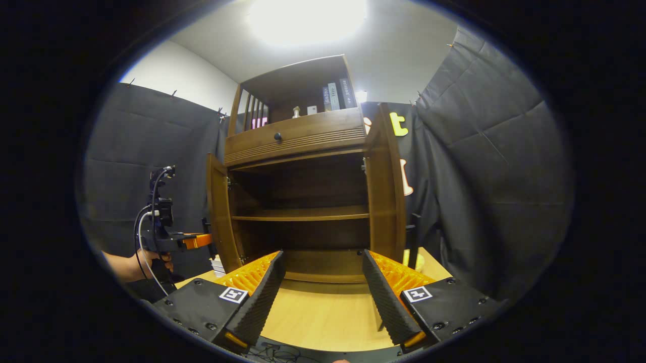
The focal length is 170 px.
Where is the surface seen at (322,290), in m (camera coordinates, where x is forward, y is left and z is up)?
(0.534, 0.006, -0.485)

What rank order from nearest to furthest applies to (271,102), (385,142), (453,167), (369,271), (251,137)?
(369,271), (385,142), (251,137), (453,167), (271,102)

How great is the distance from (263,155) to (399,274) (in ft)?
1.79

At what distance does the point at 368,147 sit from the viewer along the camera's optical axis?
1.290 ft

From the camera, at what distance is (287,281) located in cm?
61.5

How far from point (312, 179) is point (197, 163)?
935 millimetres

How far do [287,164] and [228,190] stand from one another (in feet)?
0.88

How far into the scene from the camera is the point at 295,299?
18.59 inches

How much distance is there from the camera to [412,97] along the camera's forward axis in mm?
1272

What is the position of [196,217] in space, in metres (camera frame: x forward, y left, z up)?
(0.886, 0.922, -0.259)

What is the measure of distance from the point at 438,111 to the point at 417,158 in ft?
1.50

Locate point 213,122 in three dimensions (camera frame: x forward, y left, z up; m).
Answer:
(1.149, 1.031, 0.665)

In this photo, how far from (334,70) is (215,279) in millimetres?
1304

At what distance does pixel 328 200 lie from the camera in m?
0.86

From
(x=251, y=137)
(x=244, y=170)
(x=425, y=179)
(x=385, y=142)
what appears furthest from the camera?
(x=425, y=179)

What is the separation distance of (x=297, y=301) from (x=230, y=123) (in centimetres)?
88.6

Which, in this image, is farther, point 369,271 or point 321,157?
point 321,157

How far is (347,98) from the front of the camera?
0.61 metres

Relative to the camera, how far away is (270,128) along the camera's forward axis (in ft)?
1.76

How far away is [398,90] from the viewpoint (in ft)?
4.30

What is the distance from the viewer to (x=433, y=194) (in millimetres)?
976

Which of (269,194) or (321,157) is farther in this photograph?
(269,194)

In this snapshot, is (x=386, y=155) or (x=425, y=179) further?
(x=425, y=179)
